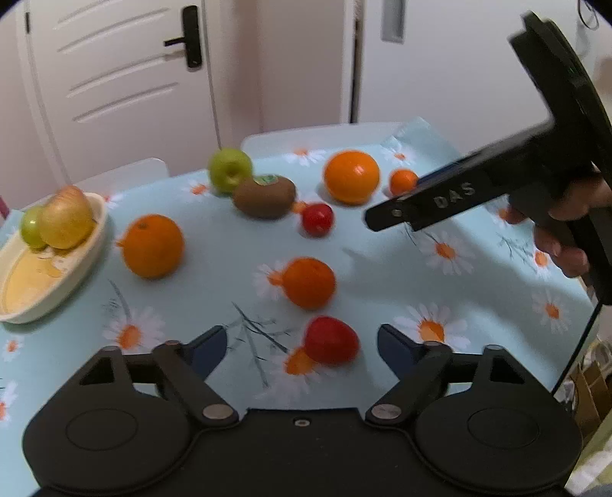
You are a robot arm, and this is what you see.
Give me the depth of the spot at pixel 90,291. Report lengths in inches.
About 8.5 inches

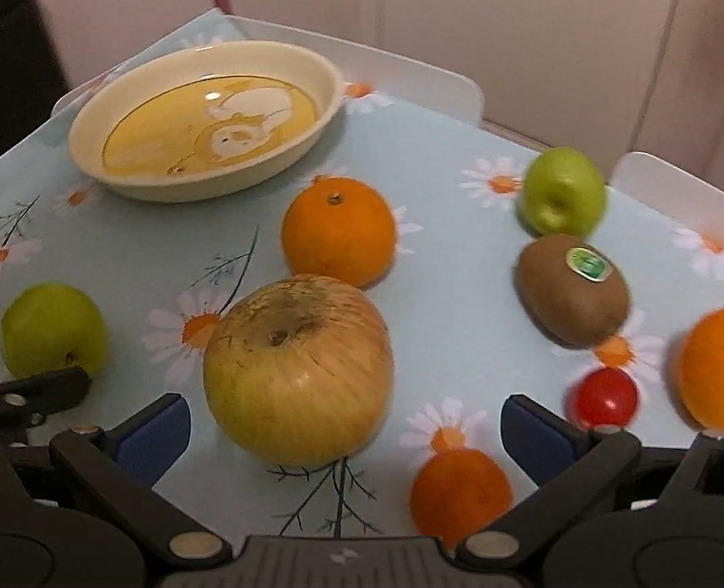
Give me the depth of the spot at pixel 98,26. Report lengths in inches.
About 28.2 inches

